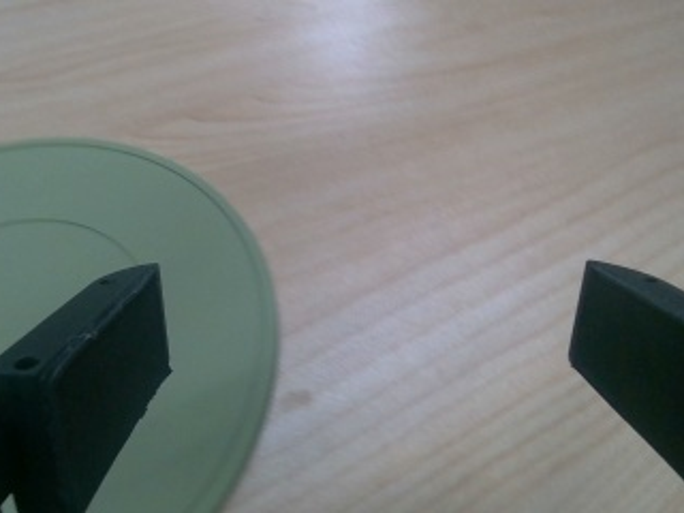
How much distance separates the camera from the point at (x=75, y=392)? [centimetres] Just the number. 6
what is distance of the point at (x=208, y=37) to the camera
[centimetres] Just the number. 22
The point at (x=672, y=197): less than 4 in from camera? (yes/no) No
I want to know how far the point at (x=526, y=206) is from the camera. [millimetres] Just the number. 190
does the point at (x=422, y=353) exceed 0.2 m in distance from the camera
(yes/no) No
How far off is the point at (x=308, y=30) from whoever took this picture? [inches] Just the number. 9
